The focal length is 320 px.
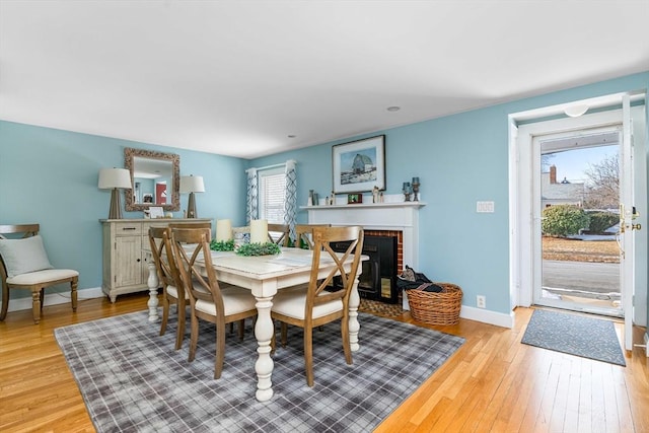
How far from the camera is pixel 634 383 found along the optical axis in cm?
197

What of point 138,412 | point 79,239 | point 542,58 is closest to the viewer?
point 138,412

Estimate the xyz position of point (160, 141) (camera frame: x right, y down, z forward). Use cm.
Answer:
(-236, -108, 455)

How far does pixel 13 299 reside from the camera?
3596 mm

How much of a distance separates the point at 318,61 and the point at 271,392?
219cm

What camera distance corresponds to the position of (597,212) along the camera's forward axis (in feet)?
11.1

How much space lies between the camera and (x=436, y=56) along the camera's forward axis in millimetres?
2182

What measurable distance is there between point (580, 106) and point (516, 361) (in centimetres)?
229

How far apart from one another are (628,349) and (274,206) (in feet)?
15.3

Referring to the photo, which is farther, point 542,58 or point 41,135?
point 41,135

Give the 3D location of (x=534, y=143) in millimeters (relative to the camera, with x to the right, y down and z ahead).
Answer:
(2413, -837, 3617)

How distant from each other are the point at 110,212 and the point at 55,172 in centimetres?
74

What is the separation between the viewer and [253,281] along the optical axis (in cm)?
188

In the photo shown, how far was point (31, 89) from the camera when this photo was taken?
2.70m

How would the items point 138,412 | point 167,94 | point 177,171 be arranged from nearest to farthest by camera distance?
point 138,412 < point 167,94 < point 177,171

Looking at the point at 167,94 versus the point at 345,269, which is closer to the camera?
the point at 345,269

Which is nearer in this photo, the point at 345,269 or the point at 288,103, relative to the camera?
the point at 345,269

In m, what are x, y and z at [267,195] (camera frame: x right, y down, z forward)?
(-1.04, -0.38, 5.70)

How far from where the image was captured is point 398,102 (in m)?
3.09

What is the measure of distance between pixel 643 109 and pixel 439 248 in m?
2.14

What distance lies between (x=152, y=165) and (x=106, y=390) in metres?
3.52

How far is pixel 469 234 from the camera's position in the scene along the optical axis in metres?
3.29

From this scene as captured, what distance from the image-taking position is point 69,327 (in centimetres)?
301
